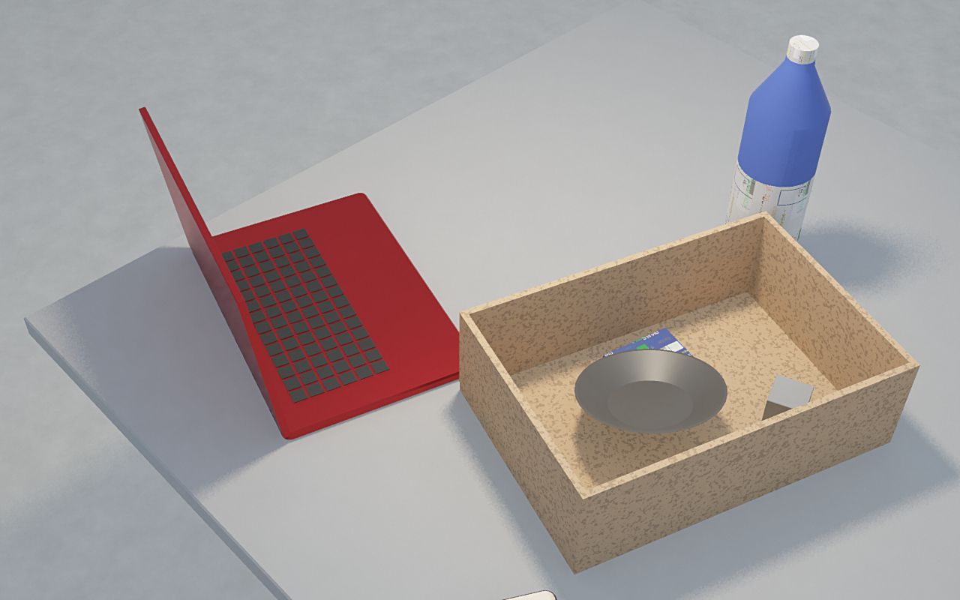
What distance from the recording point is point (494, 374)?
118.6 centimetres

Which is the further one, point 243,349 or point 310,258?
point 310,258

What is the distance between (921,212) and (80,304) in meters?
1.047

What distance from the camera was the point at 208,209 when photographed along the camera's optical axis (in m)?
2.573

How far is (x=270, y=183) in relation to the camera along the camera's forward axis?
2.639 metres

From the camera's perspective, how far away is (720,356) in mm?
1349

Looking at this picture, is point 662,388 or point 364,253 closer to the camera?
point 662,388

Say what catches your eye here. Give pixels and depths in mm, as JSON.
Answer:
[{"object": "plate", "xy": [650, 391], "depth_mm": 1260}, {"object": "bottle", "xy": [781, 141], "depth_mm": 1284}]

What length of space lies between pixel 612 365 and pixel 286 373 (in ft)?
1.163

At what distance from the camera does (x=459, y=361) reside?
4.358 ft

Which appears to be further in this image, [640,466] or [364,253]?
[364,253]

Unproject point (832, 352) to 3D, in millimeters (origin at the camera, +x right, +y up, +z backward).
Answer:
(382, -57, -1301)

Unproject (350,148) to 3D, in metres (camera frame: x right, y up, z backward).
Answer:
(-0.175, 0.204, -1.623)

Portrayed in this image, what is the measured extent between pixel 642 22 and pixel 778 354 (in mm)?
711

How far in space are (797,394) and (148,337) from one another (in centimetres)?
72.1

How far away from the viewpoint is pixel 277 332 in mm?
1356

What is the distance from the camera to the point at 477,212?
5.018 feet

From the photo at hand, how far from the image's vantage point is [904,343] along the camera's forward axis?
1.370m
